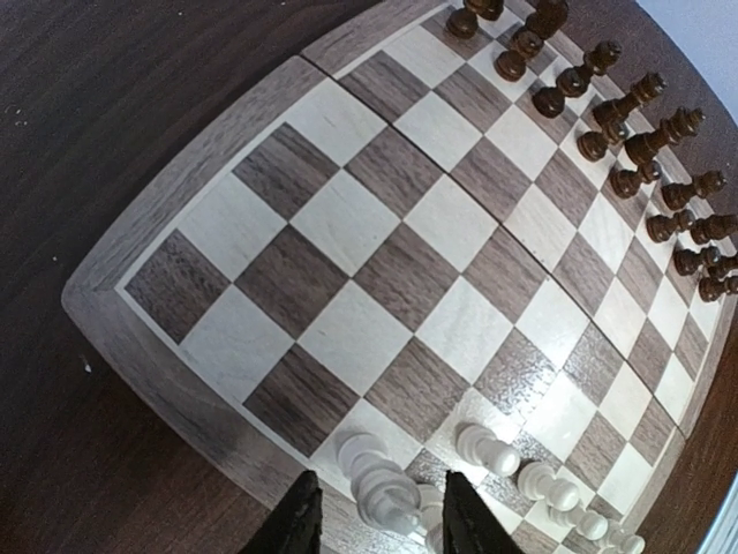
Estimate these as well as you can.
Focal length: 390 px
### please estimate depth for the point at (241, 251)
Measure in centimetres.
That's 13.3 cm.

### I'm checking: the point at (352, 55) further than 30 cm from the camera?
Nope.

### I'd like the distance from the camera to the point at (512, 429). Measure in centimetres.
I'd say 14.4 cm.

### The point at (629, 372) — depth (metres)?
It's roughly 0.159 m from the lens.

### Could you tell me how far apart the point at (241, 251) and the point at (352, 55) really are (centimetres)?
It comes to 9.9 cm.

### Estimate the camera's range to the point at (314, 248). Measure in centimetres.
The camera is 13.8 cm from the point at (314, 248).

